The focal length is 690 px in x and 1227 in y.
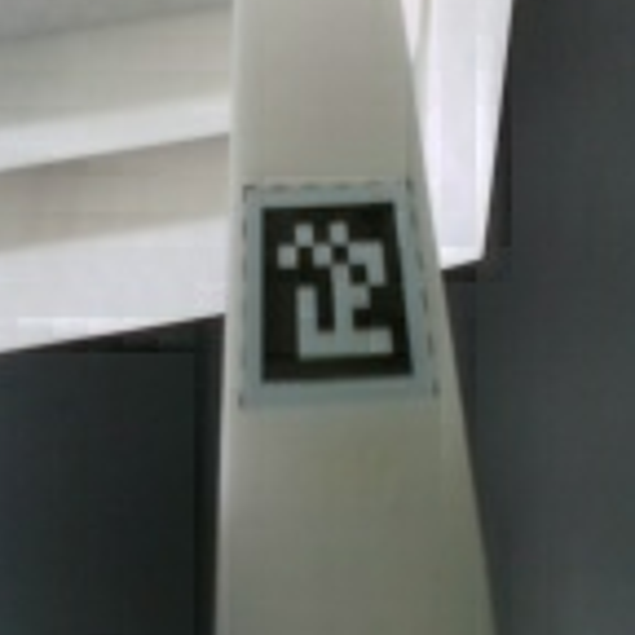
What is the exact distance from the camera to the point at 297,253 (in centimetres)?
9.5

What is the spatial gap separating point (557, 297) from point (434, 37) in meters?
0.11

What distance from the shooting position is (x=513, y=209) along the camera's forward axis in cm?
24.5

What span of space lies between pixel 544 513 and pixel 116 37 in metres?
0.22

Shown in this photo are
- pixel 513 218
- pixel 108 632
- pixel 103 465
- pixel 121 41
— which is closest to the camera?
pixel 121 41

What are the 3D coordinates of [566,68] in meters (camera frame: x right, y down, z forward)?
(0.079, -0.045, 0.225)

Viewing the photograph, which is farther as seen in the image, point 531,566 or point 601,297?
point 531,566

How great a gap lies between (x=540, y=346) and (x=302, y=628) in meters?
0.21

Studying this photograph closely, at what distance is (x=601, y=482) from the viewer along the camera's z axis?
308 millimetres

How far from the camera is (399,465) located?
0.274 ft

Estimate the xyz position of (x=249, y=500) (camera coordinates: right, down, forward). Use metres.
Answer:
(-0.008, 0.012, 0.081)

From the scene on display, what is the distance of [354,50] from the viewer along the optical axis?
4.39 inches

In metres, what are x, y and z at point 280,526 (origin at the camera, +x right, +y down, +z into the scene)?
(-0.004, 0.014, 0.080)

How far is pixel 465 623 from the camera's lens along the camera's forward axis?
7.7cm

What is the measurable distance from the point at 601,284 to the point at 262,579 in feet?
0.71

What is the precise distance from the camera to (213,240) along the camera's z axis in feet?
0.64

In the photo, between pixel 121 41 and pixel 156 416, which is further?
pixel 156 416

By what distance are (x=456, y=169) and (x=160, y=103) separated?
82 millimetres

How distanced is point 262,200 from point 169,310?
0.11 metres

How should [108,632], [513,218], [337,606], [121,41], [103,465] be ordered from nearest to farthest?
1. [337,606]
2. [121,41]
3. [513,218]
4. [103,465]
5. [108,632]

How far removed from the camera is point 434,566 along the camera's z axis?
7.9cm

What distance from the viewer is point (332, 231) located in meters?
0.10
